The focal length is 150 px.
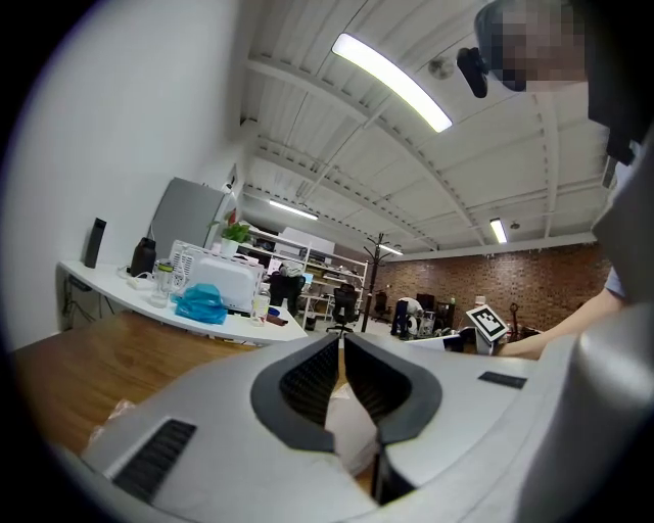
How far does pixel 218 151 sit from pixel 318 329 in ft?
10.439

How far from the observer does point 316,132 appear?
5.541 feet

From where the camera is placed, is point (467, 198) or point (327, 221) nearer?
point (467, 198)

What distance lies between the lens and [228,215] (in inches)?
42.52

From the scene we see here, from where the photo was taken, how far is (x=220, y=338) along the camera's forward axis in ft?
1.288

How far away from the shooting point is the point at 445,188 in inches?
74.81

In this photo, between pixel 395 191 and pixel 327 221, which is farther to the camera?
pixel 327 221

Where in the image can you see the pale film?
(352,423)

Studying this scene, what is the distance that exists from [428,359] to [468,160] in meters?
2.492

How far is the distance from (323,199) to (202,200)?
2.637 meters

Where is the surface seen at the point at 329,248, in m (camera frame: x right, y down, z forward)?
(-0.223, -0.188, 4.438)

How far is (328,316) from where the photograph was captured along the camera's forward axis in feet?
11.648

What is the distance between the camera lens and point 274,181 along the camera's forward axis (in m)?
2.890

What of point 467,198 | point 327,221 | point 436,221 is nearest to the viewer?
point 467,198

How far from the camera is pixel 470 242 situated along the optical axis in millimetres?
3293

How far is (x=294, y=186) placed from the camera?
296.7 centimetres

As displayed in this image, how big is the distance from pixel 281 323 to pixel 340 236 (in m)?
3.821

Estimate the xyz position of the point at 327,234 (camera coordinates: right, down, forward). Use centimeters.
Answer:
(-26.9, -57.4, 419.5)
